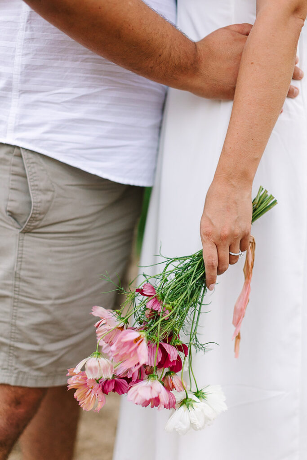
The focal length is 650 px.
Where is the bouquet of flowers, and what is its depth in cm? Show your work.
Pixel: (159, 342)
Edges: (99, 409), (264, 191)
Span in pixels = √((264 − 99)² + (409 − 191)²) = 273 px
Physical span ≈ 43.0 cm
Depth = focal length × physical span / span in pixels = 650 × 43.0 / 273 = 102.4 cm
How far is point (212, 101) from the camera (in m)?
1.160
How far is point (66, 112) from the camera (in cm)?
114.7
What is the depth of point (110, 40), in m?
1.009
